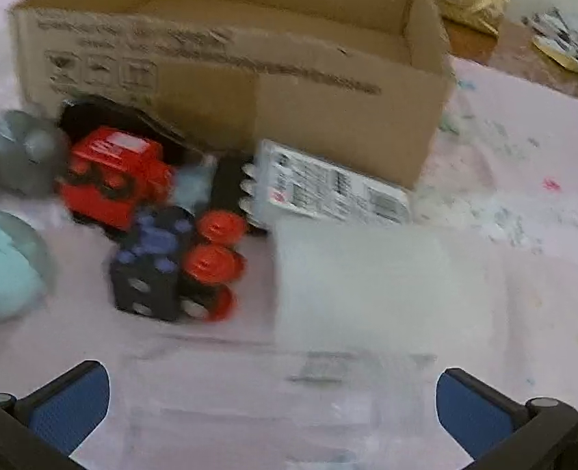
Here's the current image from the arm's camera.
I'd like to know the distance between pixel (516, 133) and pixel (221, 247). (in centimetres) 28.3
What's the depth of pixel (351, 103) in this frame? (in centimetres) 25.2
Tell me how far into the scene pixel (202, 256) sits, measured from the camera. (in centimetres) 19.6
Pixel (221, 247) — depth? (in centimetres) 20.6
what is distance between pixel (351, 103) and pixel (366, 293)
(in centimetres) 11.2
